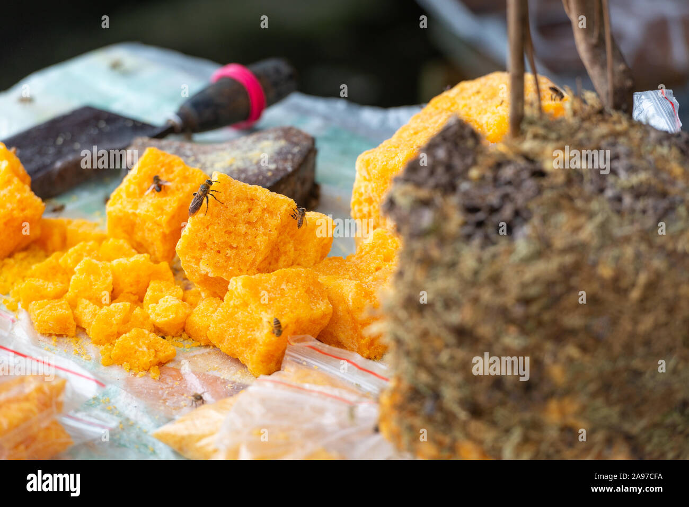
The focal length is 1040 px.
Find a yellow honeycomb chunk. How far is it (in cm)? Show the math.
Pixel: (246, 236)
Edge pixels: (177, 248), (326, 219)
Size in pixels = √((326 − 177)² + (248 − 219)²) = 152 px
Actual size ≈ 7.5 cm
Distance from the camera = focal length × actual size / size in pixels = 1040 × 7.5 / 152 = 51.3 cm
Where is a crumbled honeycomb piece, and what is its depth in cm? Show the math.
Pixel: (430, 121)
Edge pixels: (353, 187), (541, 76)
Size in pixels = √((541 − 353)² + (187 − 76)²) = 218 px
Actual size ≈ 11.6 cm
Distance from the camera = focal length × actual size / size in pixels = 1040 × 11.6 / 218 = 55.3 cm
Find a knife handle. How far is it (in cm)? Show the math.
Pixel: (235, 98)
Edge pixels: (174, 125), (294, 70)
Size in pixels = √((294 − 174)² + (125 − 70)²) = 132 px
Actual size ≈ 9.0 cm
Distance from the camera = focal length × actual size / size in pixels = 1040 × 9.0 / 132 = 70.9 cm
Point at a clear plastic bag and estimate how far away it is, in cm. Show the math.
Pixel: (309, 409)
Edge pixels: (218, 433), (386, 383)
Size in pixels = √((386 − 218)² + (433 − 383)²) = 175 px
Actual size ≈ 7.4 cm
Distance from the camera = focal length × actual size / size in pixels = 1040 × 7.4 / 175 = 44.0 cm
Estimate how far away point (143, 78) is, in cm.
82.6
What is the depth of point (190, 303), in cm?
53.1
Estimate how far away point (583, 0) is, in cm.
45.4
